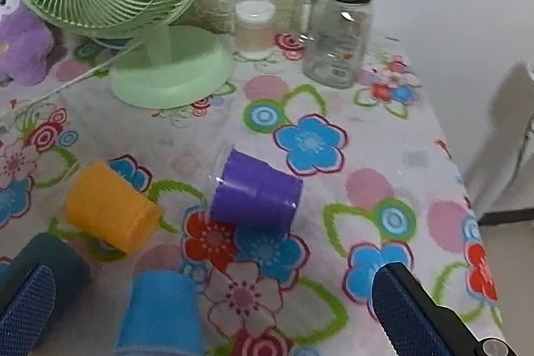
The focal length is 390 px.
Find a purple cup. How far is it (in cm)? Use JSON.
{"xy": [257, 192], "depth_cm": 32.0}
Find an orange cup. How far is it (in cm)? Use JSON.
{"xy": [111, 207], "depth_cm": 32.4}
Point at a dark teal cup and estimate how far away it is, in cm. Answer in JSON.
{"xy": [68, 271], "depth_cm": 30.1}
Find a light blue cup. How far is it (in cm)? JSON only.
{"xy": [161, 323], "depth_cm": 24.9}
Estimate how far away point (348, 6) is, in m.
0.393
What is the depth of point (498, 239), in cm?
106.4
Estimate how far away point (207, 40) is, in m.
0.534
